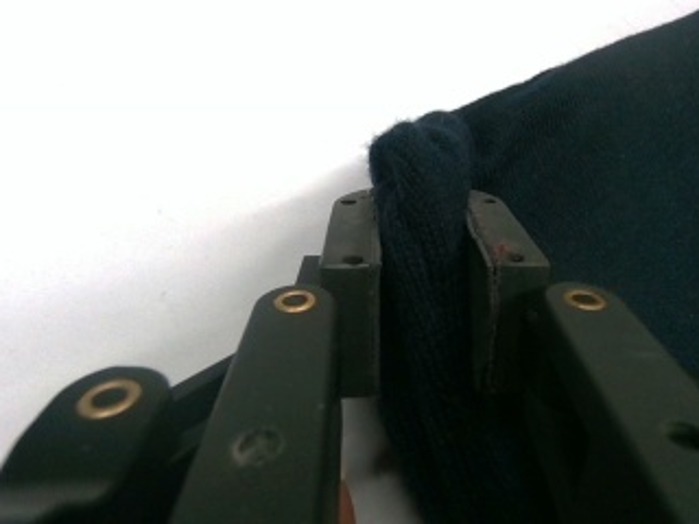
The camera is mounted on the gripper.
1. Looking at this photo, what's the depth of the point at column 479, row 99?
About 13.6 centimetres
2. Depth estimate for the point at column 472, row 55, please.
About 15.5 centimetres
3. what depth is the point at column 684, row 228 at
About 12.3 centimetres
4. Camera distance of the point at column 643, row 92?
About 14.5 centimetres
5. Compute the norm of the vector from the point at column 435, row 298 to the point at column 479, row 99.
About 7.5 centimetres
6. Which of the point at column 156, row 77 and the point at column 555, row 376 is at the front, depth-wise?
The point at column 555, row 376
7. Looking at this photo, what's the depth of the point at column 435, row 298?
About 9.0 centimetres
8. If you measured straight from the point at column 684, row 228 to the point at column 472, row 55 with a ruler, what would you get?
About 8.5 centimetres
